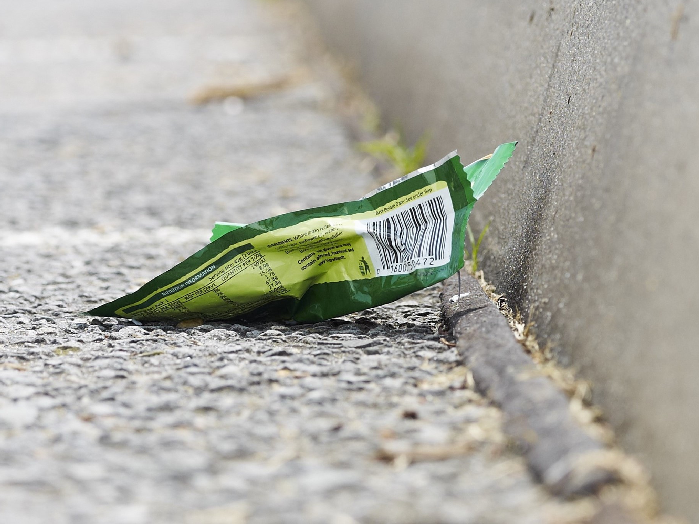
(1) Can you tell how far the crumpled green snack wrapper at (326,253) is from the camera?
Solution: 52.9 centimetres
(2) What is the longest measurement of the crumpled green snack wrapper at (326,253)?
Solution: 15.5 centimetres
